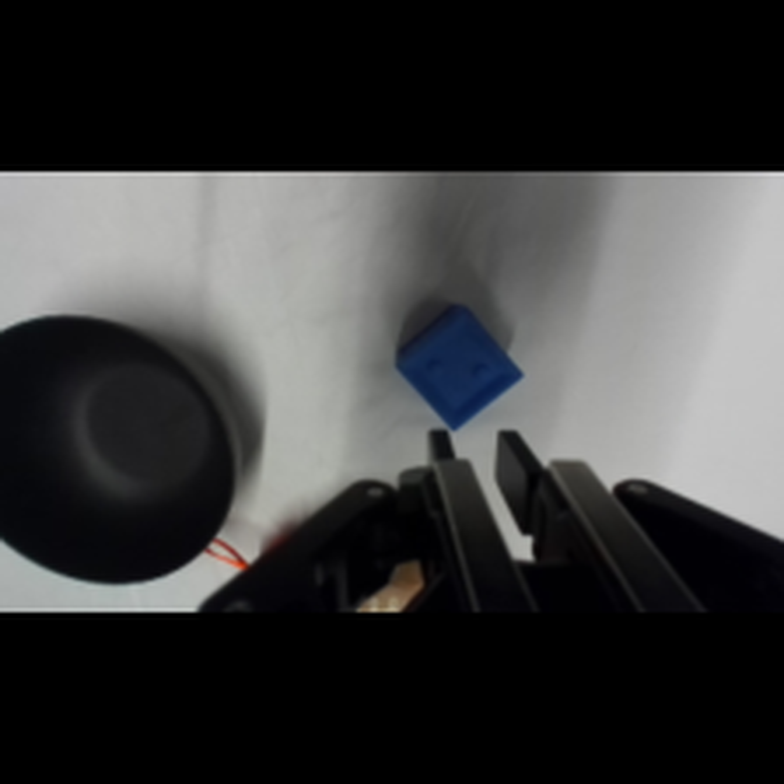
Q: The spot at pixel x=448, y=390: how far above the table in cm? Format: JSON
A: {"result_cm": 5.2}
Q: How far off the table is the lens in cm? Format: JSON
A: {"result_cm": 29.9}
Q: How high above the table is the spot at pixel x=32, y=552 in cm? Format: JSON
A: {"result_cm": 5.7}
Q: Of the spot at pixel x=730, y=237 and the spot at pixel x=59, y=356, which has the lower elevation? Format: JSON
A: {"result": "spot at pixel x=730, y=237"}
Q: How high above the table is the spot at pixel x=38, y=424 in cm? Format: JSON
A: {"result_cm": 2.0}
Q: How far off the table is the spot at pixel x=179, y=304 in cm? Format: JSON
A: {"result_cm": 0.0}
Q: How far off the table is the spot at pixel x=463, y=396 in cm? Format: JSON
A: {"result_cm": 5.2}
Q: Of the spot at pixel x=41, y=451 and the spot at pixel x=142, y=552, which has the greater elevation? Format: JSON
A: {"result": "spot at pixel x=142, y=552"}
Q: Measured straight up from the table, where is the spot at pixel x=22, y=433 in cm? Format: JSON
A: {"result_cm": 2.7}
